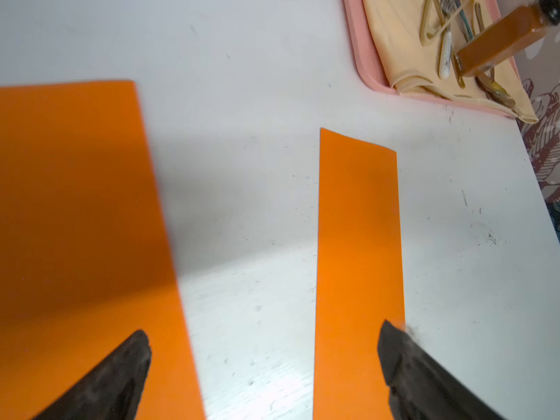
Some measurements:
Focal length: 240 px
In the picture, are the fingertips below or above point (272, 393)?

above

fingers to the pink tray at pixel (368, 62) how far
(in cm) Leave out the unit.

31.7

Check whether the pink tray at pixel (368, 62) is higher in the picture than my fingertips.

yes

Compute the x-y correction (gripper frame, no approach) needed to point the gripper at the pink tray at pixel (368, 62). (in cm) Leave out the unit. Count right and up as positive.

(12.7, 10.4)

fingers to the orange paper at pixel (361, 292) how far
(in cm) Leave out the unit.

16.3

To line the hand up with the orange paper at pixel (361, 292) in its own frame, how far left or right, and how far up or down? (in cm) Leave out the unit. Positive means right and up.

(9.2, -8.4)

